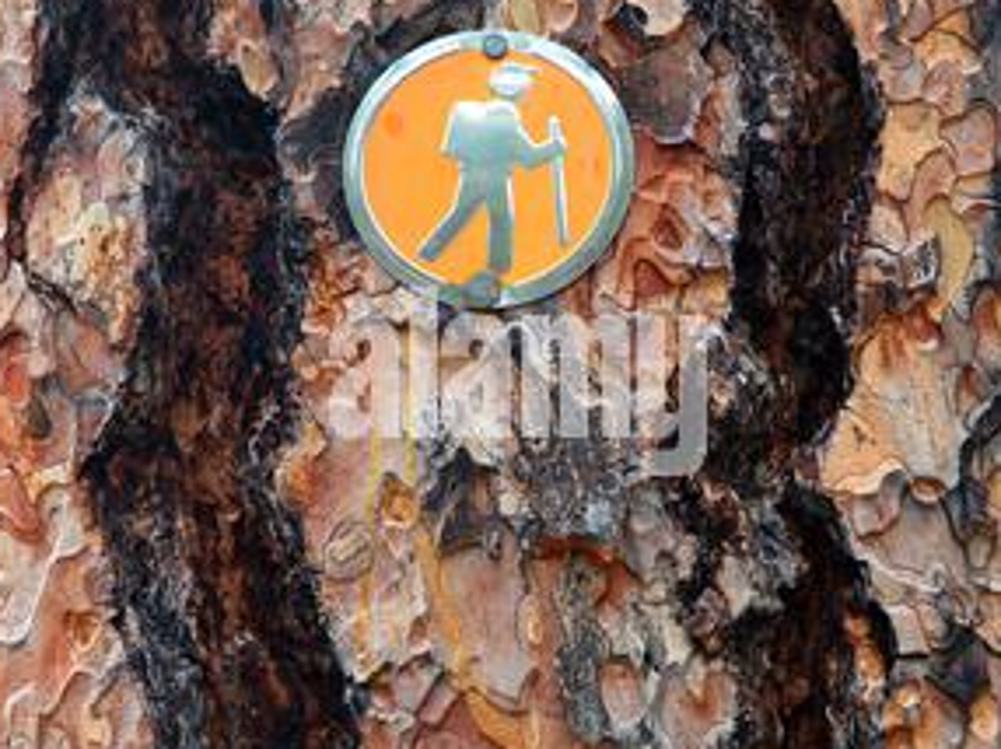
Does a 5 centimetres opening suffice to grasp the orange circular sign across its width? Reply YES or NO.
NO
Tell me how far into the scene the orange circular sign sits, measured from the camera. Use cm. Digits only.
110.9
